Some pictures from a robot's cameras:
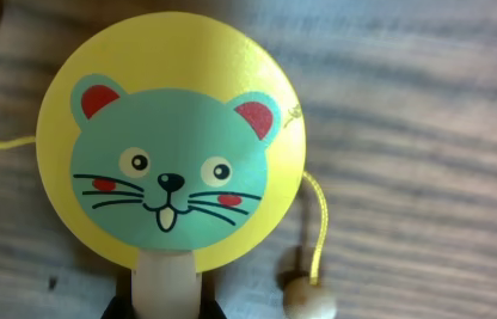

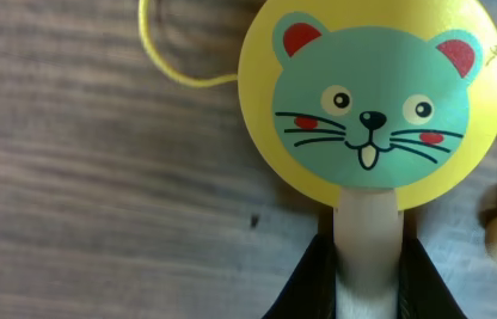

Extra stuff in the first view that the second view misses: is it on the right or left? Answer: right
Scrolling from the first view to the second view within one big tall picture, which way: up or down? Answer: down
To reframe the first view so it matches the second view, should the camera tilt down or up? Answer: down
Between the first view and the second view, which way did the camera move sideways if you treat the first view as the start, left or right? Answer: left
